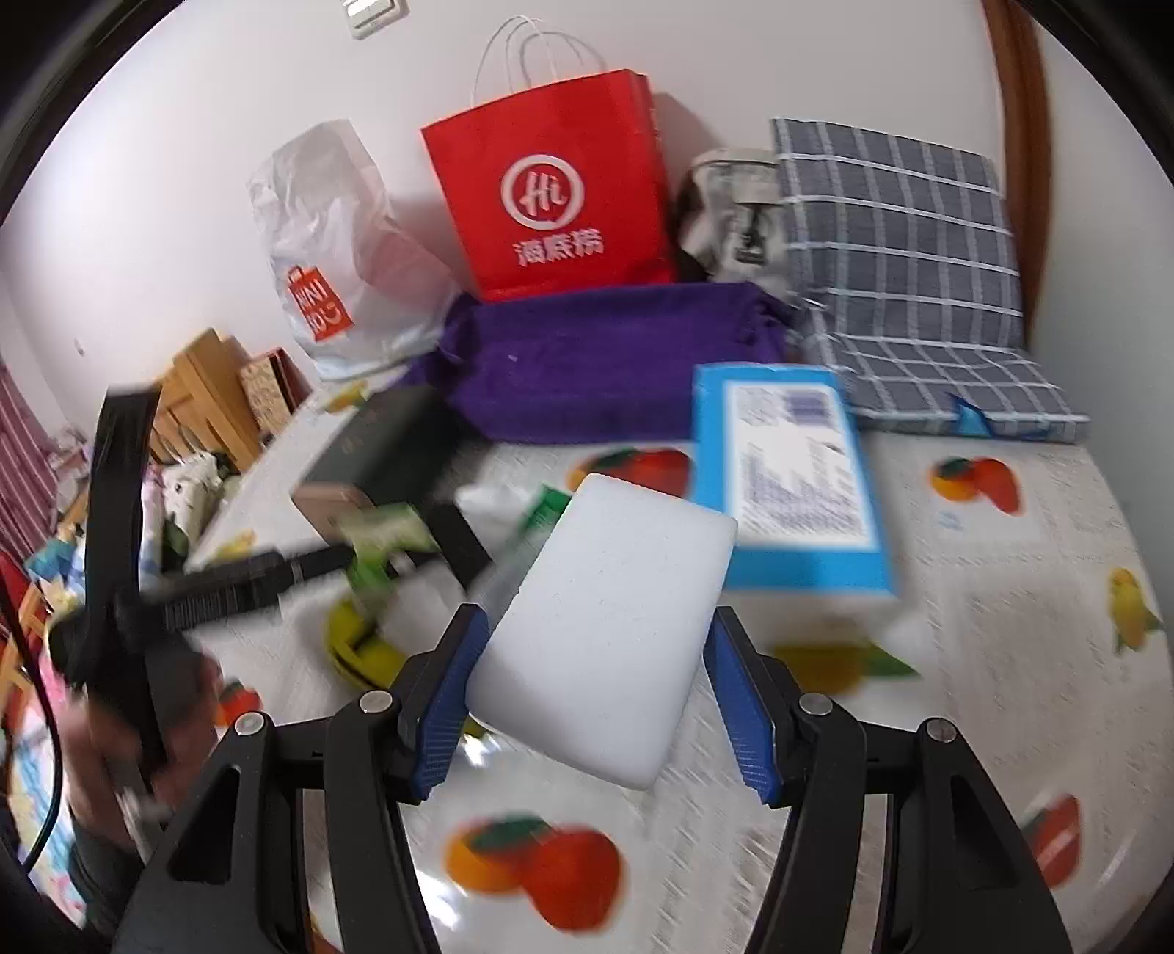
Starting at the middle of the photo, does the path to the grey checked cushion at x=899, y=236 head away from or towards the right border?
towards
Going by the picture, should the grey checked cushion at x=899, y=236 be shifted right or left to make it less off-centre?
left
